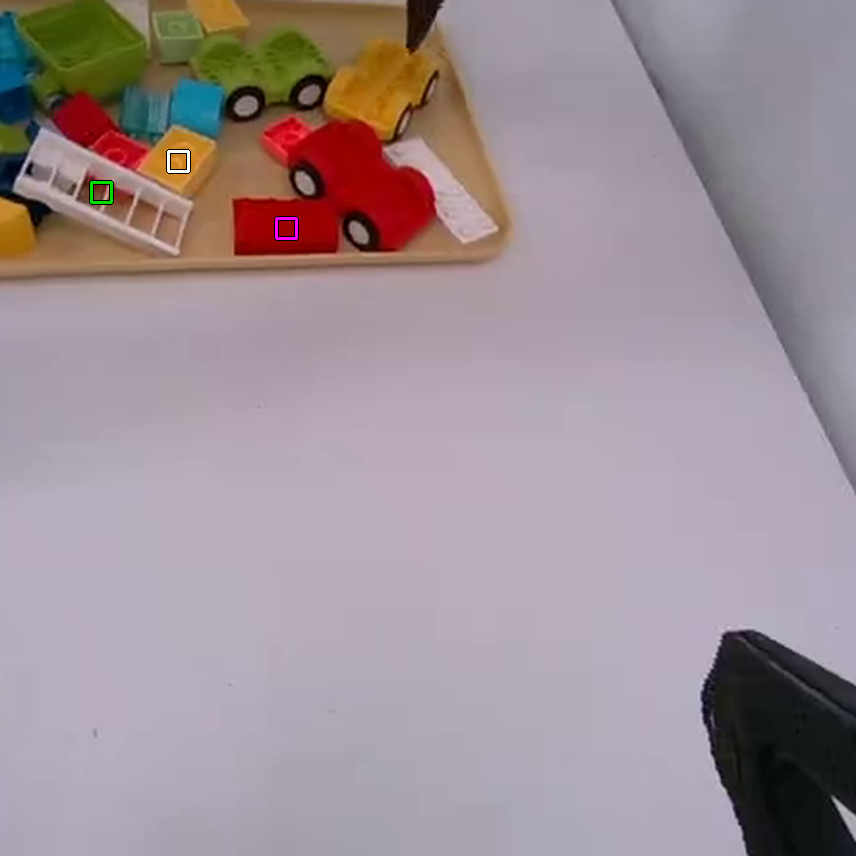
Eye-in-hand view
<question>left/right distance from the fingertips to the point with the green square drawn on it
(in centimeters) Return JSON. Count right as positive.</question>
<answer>{"right_cm": -15.0}</answer>
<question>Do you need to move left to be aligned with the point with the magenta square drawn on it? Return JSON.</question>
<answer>{"value": true}</answer>
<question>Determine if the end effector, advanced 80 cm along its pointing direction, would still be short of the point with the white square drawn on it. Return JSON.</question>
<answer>{"value": false}</answer>
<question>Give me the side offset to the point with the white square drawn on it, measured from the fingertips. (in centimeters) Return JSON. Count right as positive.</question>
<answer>{"right_cm": -10.8}</answer>
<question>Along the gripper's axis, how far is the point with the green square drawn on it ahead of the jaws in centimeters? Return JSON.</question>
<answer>{"value_cm": 39.5}</answer>
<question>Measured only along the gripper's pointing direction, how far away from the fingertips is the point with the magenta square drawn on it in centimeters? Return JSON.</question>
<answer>{"value_cm": 39.2}</answer>
